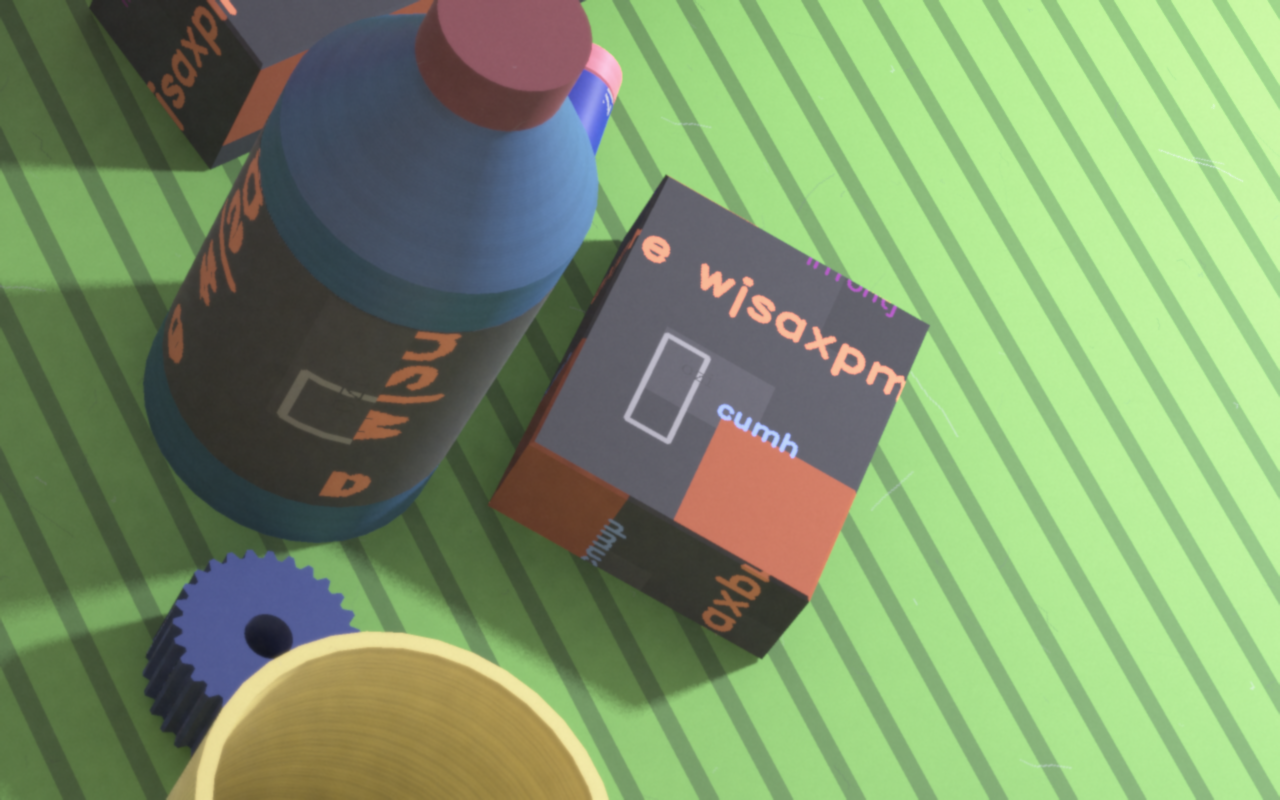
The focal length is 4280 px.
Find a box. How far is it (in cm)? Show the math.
Pixel: (712, 418)
Endpoints: (573, 337), (854, 495)
Apparent size = sqrt((854 - 573)^2 + (495 - 337)^2) = 322 px
True size: about 6.7 cm
Depth = focal length * true size / apparent size = 4280 * 6.7 / 322 = 89.1 cm
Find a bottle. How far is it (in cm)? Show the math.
Pixel: (375, 264)
Endpoints: (239, 172), (528, 326)
Apparent size = sqrt((528 - 239)^2 + (326 - 172)^2) = 327 px
True size: about 6.3 cm
Depth = focal length * true size / apparent size = 4280 * 6.3 / 327 = 82.5 cm
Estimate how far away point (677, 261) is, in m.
0.911
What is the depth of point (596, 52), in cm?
94.4
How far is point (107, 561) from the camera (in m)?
0.853
